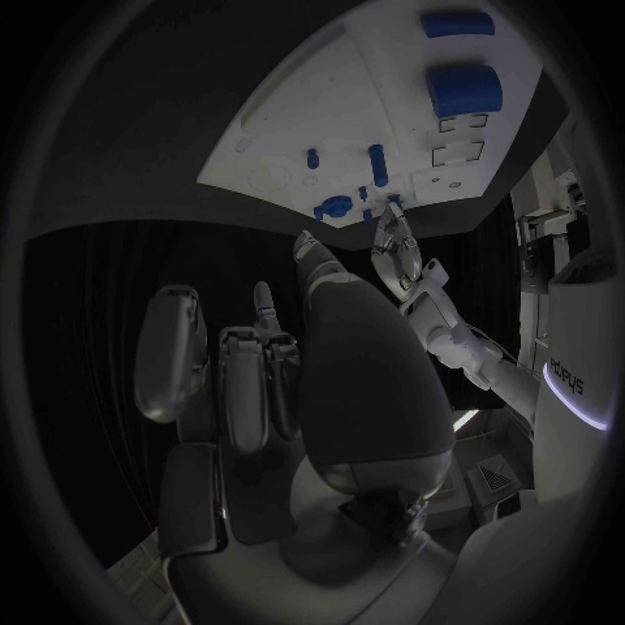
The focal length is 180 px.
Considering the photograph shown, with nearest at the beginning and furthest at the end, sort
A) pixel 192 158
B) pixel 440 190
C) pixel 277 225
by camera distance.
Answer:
pixel 192 158 < pixel 440 190 < pixel 277 225

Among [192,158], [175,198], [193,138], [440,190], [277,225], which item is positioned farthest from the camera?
[277,225]

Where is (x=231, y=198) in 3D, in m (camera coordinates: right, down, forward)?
(-0.131, -0.153, 0.256)

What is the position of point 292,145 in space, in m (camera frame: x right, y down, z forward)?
(-0.017, -0.137, 0.148)

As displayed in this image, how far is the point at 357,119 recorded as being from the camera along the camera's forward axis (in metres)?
0.120

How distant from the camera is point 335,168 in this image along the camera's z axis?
19.7cm

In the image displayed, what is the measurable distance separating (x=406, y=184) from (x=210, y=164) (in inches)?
12.10

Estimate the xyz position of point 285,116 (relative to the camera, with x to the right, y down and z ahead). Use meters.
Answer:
(-0.020, -0.133, 0.113)

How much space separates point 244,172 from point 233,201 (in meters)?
0.083

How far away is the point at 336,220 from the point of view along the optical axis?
425mm

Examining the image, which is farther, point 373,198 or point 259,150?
point 373,198

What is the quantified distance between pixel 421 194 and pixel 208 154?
14.22 inches

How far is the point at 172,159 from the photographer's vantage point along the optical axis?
0.447 ft

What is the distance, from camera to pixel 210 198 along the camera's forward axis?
0.239m

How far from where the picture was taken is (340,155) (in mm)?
171

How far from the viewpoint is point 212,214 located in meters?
0.288

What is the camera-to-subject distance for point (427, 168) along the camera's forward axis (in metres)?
0.199

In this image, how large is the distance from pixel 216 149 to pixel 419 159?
26.4 centimetres

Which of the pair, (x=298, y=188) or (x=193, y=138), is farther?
(x=298, y=188)

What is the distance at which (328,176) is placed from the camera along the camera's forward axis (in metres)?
0.233

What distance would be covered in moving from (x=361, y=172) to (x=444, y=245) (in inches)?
50.08

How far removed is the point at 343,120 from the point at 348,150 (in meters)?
0.043

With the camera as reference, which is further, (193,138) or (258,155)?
(258,155)
